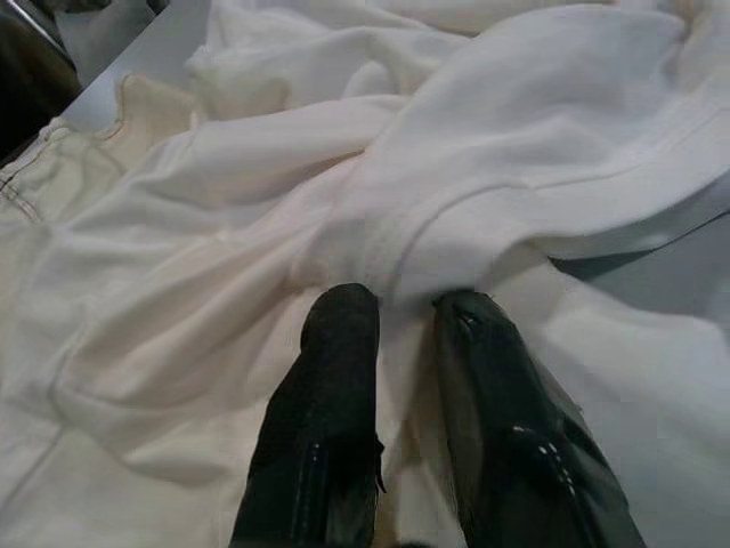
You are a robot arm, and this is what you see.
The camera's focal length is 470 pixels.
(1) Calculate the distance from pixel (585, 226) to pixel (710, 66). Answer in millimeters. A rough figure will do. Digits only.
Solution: 69
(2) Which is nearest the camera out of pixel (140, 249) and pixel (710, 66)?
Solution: pixel (710, 66)
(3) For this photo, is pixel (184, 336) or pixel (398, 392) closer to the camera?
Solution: pixel (398, 392)
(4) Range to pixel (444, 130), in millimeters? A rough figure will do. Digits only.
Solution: 128
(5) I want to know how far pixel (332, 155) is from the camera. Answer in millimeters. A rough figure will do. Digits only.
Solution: 159
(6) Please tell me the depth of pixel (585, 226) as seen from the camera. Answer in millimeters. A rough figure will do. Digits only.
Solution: 112
